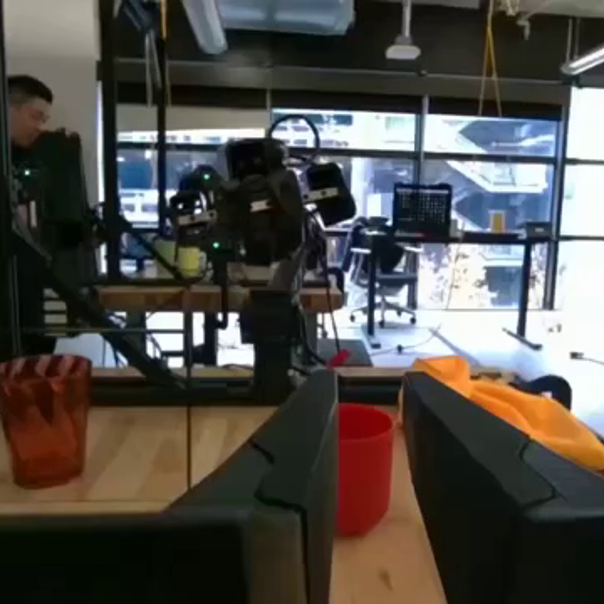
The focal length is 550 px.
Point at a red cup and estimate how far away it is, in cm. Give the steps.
Pixel: (364, 421)
Opposite edges: (365, 405), (365, 532)
Size in pixels = 532 - 405 = 127 px
Actual size ≈ 11.0 cm
Depth = focal length * actual size / size in pixels = 550 * 11.0 / 127 = 47.6 cm
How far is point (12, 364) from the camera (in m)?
0.536
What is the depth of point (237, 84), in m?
4.571
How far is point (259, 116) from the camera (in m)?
4.621
